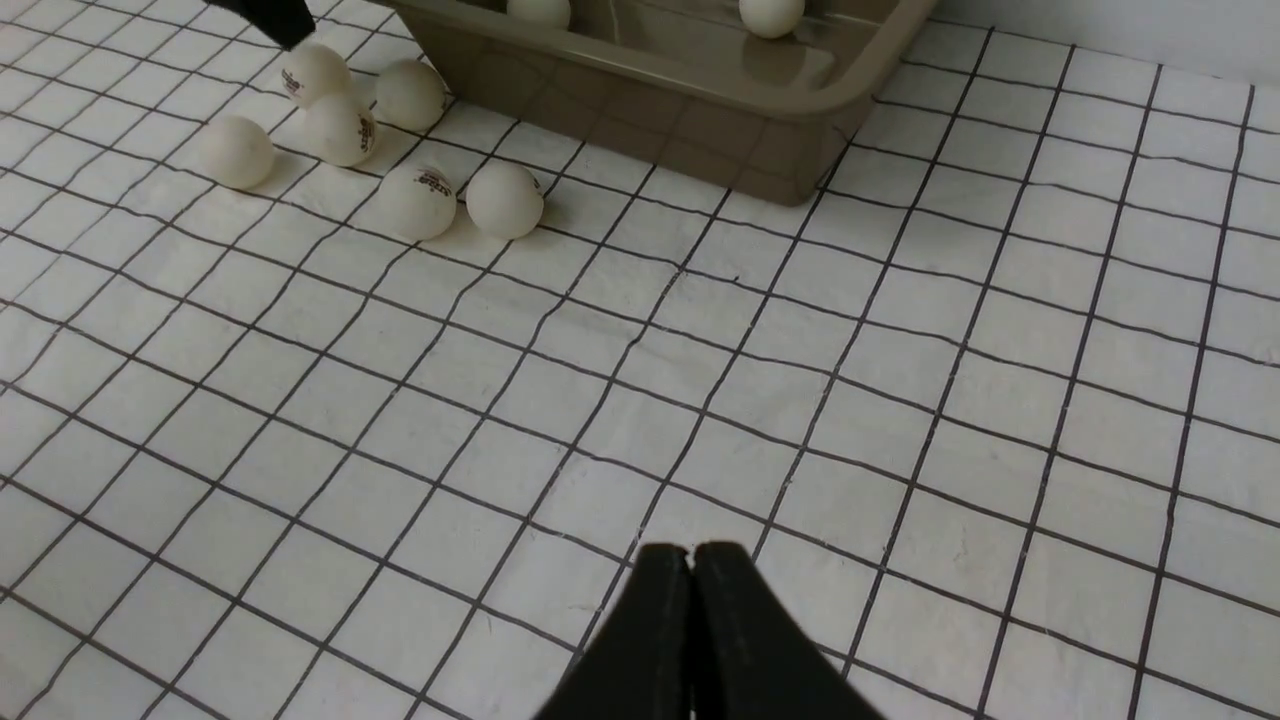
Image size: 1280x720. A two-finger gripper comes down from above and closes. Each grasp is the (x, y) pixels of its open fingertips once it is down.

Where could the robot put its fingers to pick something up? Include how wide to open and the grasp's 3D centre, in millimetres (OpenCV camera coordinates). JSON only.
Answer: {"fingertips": [[375, 216], [461, 241]], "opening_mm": 59, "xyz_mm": [-134, -82, 504]}

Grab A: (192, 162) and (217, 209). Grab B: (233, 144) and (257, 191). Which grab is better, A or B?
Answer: B

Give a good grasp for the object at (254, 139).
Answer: [[188, 176], [295, 142]]

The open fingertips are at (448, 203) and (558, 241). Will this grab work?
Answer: No

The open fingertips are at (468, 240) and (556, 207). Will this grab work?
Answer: Yes

